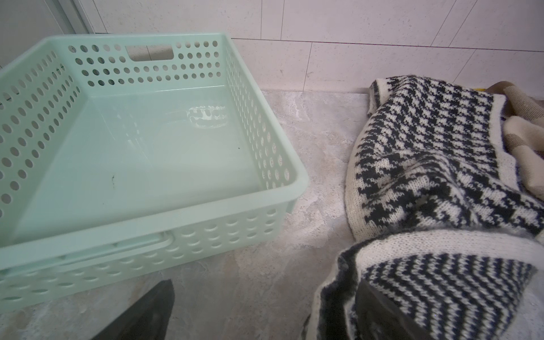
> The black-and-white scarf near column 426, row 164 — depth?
17.3 cm
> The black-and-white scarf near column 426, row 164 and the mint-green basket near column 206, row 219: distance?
19.5 cm
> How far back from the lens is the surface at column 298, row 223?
18.8 cm
